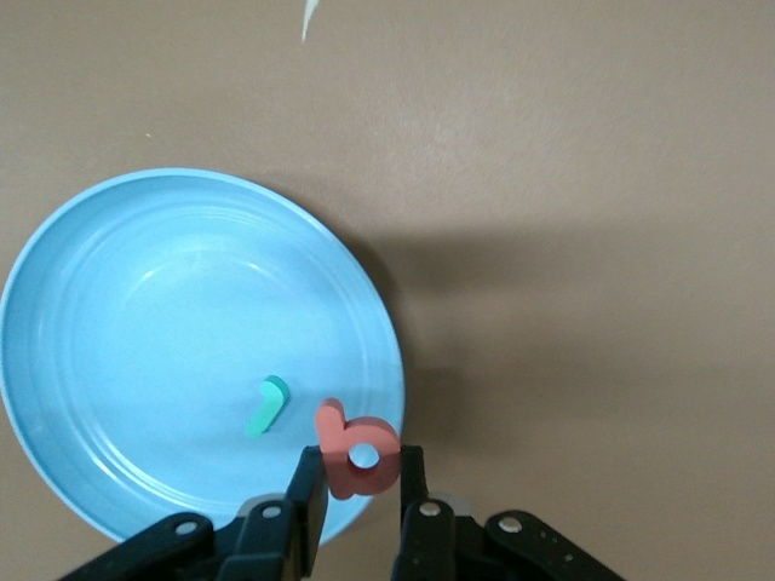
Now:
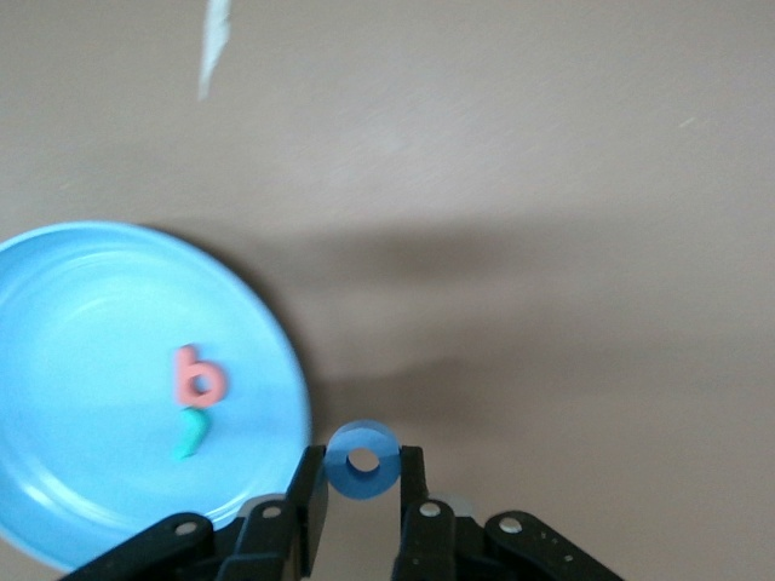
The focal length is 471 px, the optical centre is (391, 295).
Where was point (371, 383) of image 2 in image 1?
[470, 362]
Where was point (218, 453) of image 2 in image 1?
[297, 432]
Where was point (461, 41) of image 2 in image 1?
out of view
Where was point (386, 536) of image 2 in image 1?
hidden
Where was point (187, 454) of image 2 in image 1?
[261, 430]
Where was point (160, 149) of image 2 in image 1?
[257, 96]
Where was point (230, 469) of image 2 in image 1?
hidden
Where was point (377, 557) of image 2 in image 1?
hidden
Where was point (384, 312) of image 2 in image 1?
[491, 284]
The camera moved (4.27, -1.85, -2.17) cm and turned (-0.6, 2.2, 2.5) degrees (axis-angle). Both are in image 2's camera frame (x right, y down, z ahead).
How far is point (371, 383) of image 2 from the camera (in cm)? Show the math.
Same point in image 1: (470, 362)
Lens distortion: small
With the camera's turn undone = (470, 362) rotated by (0.6, -2.2, -2.5) degrees = (454, 354)
Parallax in x = 454 - 371 = 83 px
Pixels from centre = 454 - 391 = 63 px
Depth = (focal length * move right - pixels from centre * move ahead) / parallax = (471 * 4.27 - 63 * (-2.17)) / 83 = (2011.17 - (-136.71)) / 83 = 2147.88 / 83 = 25.9 cm
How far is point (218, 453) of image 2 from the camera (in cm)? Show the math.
Same point in image 1: (297, 432)
Lens distortion: small
With the camera's turn undone = (297, 432) rotated by (0.6, -2.2, -2.5) degrees = (284, 432)
Parallax in x = 284 - 218 = 66 px
Pixels from centre = 284 - 391 = -107 px
Depth = (focal length * move right - pixels from centre * move ahead) / parallax = (471 * 4.27 - (-107) * (-2.17)) / 66 = (2011.17 - 232.19) / 66 = 1778.98 / 66 = 27.0 cm
